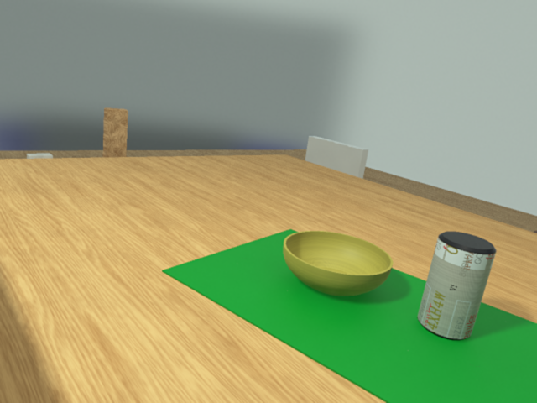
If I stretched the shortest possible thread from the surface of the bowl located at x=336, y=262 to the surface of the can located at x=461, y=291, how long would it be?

5 centimetres.

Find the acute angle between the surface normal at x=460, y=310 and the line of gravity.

90°.

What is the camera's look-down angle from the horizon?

16°.

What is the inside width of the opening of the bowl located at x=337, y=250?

15 centimetres.

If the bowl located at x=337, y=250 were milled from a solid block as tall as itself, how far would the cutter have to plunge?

5 centimetres.

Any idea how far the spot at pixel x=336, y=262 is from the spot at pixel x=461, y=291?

22 centimetres.

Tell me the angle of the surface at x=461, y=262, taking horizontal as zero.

90°.

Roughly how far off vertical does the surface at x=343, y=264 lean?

54°.

